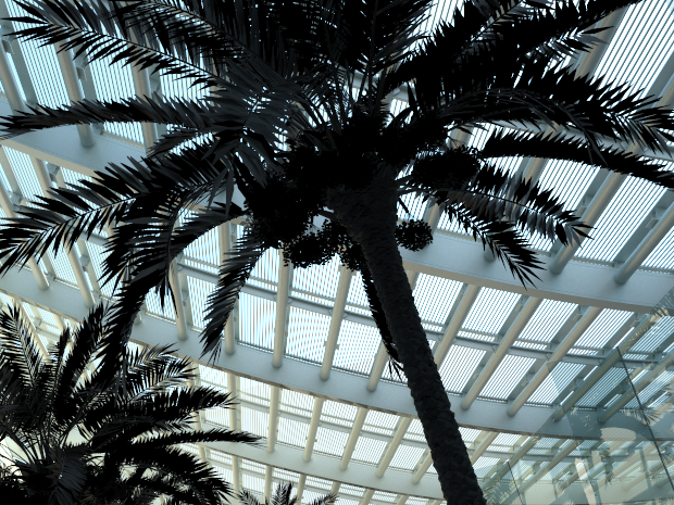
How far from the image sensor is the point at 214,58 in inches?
257

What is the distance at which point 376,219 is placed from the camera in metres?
6.90

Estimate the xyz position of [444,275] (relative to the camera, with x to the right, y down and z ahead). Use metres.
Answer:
(1.50, 0.32, 13.26)

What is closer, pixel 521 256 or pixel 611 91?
pixel 611 91

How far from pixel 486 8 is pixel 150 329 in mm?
13562

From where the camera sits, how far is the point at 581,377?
19.5 ft

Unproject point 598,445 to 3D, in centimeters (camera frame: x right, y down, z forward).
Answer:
(163, 120, 574)

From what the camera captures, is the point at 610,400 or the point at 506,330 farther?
the point at 506,330

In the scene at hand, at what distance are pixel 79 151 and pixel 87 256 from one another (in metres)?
4.72

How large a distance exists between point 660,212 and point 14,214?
1052 centimetres

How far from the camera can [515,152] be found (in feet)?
24.1

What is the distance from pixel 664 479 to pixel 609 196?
624cm

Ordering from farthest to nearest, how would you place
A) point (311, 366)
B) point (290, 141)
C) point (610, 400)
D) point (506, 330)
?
point (311, 366), point (506, 330), point (290, 141), point (610, 400)

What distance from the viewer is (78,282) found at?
59.1ft

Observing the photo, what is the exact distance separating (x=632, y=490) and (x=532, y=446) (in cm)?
229

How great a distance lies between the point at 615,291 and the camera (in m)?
13.2

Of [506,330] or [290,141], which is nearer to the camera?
[290,141]

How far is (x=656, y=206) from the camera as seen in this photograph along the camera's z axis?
12189mm

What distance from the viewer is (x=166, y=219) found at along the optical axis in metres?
5.82

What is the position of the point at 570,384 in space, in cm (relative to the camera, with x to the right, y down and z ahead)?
(149, 84, 592)

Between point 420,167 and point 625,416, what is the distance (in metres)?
2.25

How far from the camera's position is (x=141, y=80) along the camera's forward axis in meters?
11.8

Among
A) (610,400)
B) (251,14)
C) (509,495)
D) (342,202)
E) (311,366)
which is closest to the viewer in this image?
(610,400)
